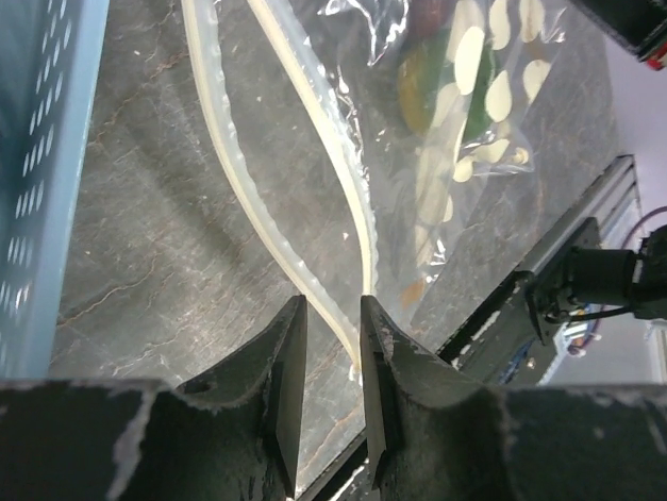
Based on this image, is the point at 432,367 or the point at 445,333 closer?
the point at 432,367

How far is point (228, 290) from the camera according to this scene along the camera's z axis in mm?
215

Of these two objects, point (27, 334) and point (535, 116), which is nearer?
point (27, 334)

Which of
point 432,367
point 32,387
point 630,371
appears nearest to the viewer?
point 32,387

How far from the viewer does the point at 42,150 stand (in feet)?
0.387

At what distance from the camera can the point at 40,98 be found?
137 mm

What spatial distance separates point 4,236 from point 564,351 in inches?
20.74

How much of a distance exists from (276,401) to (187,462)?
0.100 feet

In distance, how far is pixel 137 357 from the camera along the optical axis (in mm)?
188

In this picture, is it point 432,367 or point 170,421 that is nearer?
point 170,421

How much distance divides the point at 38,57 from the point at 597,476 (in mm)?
200

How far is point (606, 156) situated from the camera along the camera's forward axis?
583 mm

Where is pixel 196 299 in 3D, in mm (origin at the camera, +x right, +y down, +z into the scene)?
(-68, 24, 205)

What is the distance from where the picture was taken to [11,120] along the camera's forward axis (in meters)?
0.155

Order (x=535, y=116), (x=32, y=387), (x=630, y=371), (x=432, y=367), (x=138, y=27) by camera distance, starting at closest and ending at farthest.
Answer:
(x=32, y=387) → (x=432, y=367) → (x=138, y=27) → (x=535, y=116) → (x=630, y=371)

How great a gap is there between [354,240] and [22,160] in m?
0.178

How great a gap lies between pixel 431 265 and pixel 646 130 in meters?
0.536

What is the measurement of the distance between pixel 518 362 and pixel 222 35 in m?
0.382

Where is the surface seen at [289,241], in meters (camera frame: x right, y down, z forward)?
(-0.025, -0.005, 0.240)

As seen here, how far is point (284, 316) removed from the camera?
0.120 m

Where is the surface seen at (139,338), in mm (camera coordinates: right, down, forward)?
(-88, 40, 188)

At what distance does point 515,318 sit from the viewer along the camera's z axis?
1.338 feet

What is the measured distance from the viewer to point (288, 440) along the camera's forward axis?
91mm
